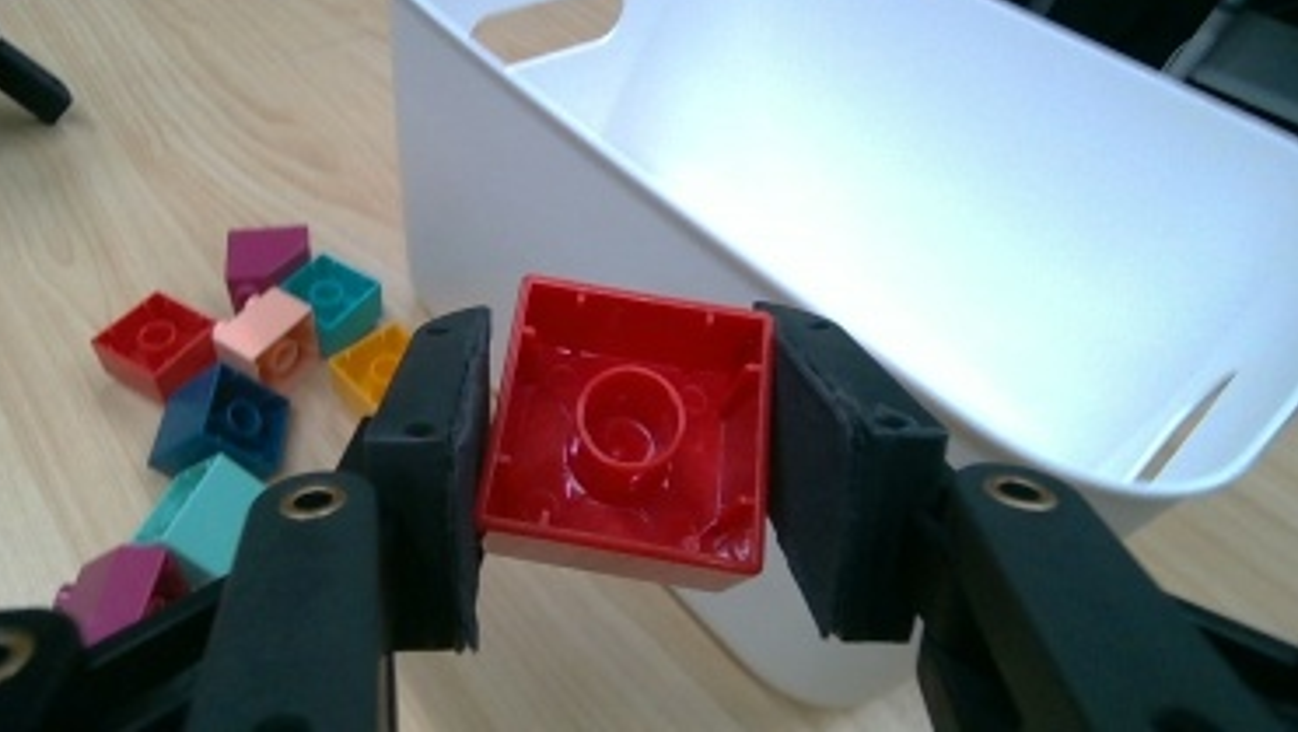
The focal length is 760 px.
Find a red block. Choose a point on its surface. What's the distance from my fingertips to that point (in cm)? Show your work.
Where the fingertips would meet: pixel (618, 356), depth ≈ 11.2 cm
Red block: pixel (624, 467), depth ≈ 8.6 cm
Ahead = object depth − fingertip depth = 8.6 − 11.2 = -2.6 cm
Right of the fingertips ≈ -0.1 cm
Down from the fingertips ≈ 1.1 cm
Straight-line distance = √(ahead² + right² + down²) = √((-2.6)² + (-0.1)² + 1.1²) = 2.8 cm
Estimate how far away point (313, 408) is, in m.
0.29
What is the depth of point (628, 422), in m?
0.10
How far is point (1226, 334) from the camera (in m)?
0.23
